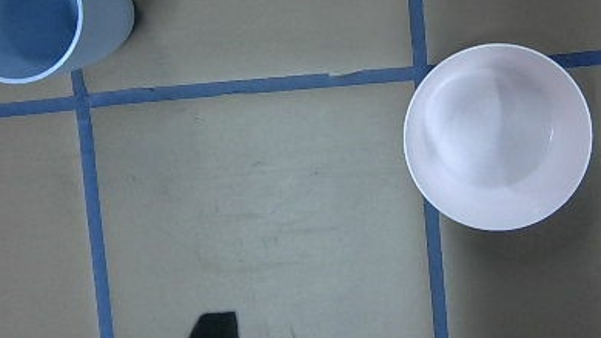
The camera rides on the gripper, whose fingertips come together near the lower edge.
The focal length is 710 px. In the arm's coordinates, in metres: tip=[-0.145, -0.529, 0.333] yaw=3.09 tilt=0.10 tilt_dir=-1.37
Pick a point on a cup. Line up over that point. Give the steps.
Cup: at (31, 14)
Spot straight below the gripper: (431, 140)
Gap right in the picture ~ -0.262 m
Gap up in the picture ~ 0.091 m
Picture right, in the arm's axes = (cos(yaw), sin(yaw)) = (cos(3.09), sin(3.09)) = (-0.999, 0.052)
Picture up, in the arm's axes = (-sin(yaw), cos(yaw)) = (-0.052, -0.999)
Move = gap right * picture right + gap up * picture up = -0.262 * (-0.999, 0.052) + 0.091 * (-0.052, -0.999) = (0.257, -0.105) m
Goal = tip + move = (-0.145, -0.529) + (0.257, -0.105) = (0.112, -0.634) m
Length of the move = sqrt(0.257**2 + (-0.105)**2) = 0.278 m
Lined up already (within 0.02 m)? 0.278 >= 0.02, so no
